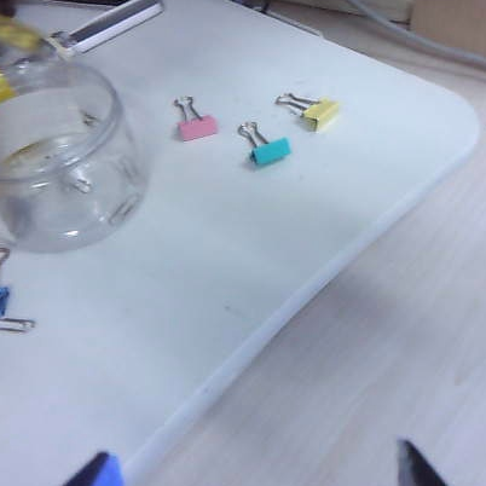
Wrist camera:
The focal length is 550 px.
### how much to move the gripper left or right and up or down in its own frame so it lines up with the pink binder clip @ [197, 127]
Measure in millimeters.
Left 74 millimeters, then down 39 millimeters

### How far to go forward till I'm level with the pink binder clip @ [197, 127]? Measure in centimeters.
31.8 centimeters

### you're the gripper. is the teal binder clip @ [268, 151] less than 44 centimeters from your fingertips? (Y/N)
Y

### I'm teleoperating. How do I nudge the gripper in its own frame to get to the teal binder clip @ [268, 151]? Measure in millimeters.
Left 21 millimeters, then down 47 millimeters, then forward 289 millimeters

